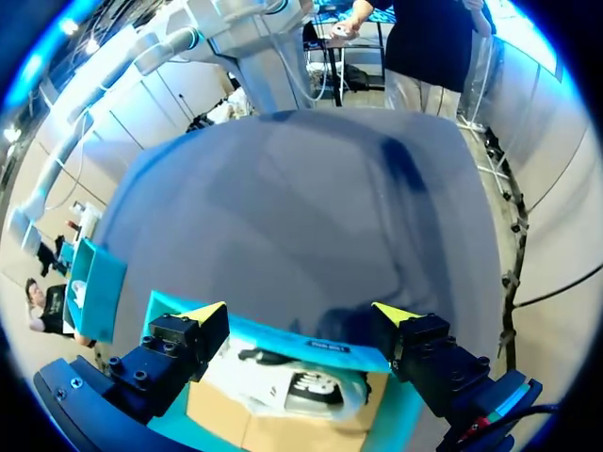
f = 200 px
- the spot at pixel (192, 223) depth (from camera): 18.5 inches
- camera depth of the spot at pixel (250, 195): 18.1 inches
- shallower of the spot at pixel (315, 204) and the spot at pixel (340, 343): the spot at pixel (340, 343)
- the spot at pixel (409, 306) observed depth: 10.9 inches
